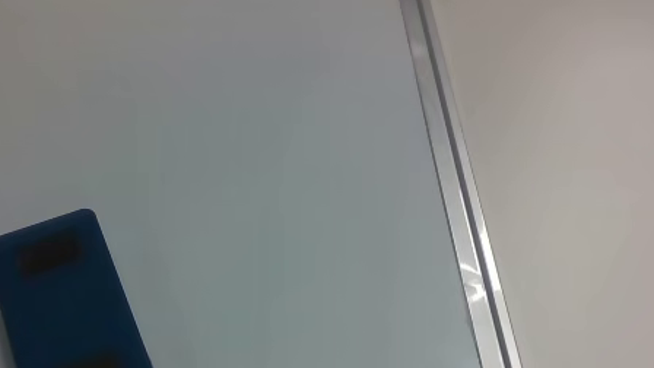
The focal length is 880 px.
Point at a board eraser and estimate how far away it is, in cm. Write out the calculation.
Location: (72, 330)
Endpoints: (11, 355), (130, 310)
Size in pixels = √((130 - 11)² + (355 - 310)²) = 127 px
True size ≈ 5.5 cm
Depth = focal length × true size / size in pixels = 880 × 5.5 / 127 = 38.1 cm
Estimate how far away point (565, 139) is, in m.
0.476
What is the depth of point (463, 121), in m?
0.489
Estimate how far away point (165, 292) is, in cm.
43.2
